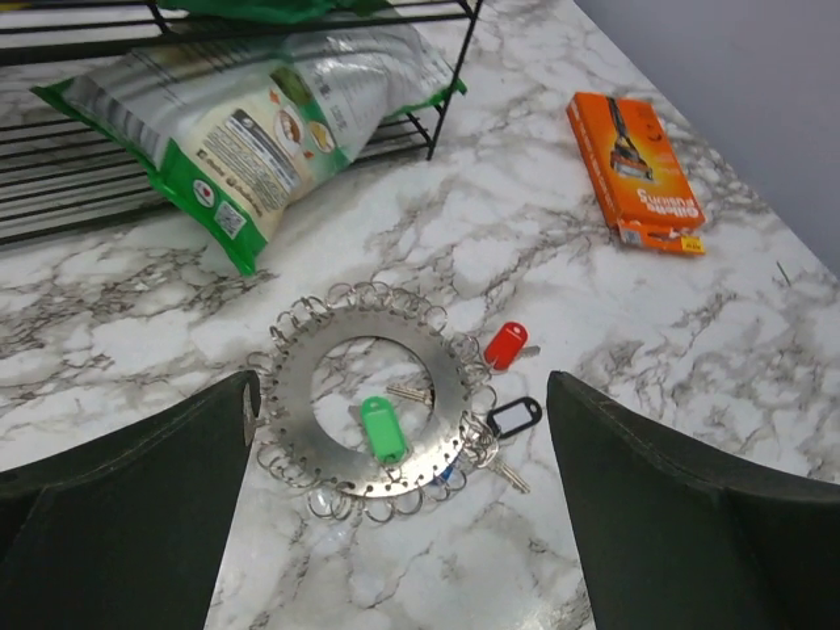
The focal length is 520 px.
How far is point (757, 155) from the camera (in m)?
0.632
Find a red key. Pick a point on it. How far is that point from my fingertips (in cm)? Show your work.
Where the fingertips would meet: at (401, 386), depth: about 14.9 cm
Red key: at (503, 351), depth: about 38.7 cm
Ahead = object depth - fingertip depth = 38.7 - 14.9 = 23.8 cm
Right of the fingertips: about 6.6 cm
Down from the fingertips: about 0.4 cm
Straight-line distance = sqrt(ahead^2 + right^2 + down^2) = sqrt(23.8^2 + 6.6^2 + 0.4^2) = 24.7 cm
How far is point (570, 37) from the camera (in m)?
0.668
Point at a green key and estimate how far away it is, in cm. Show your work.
Pixel: (389, 446)
Edges: (371, 397), (395, 462)
Size in the image = sqrt((395 - 371)^2 + (462 - 397)^2) = 69 px
True size: about 4.6 cm
Depth = focal length * true size / size in the image = 520 * 4.6 / 69 = 34.7 cm
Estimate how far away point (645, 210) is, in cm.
49.4
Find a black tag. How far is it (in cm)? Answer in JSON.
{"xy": [520, 414], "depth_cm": 37.7}
